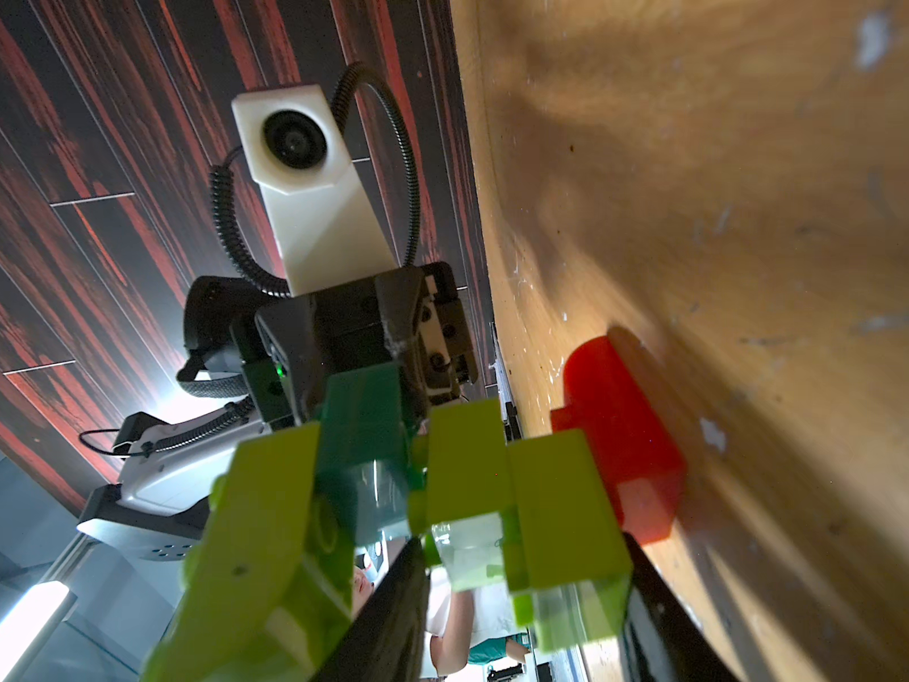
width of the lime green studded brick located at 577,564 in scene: 0.019 m
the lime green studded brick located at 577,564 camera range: 0.070 m
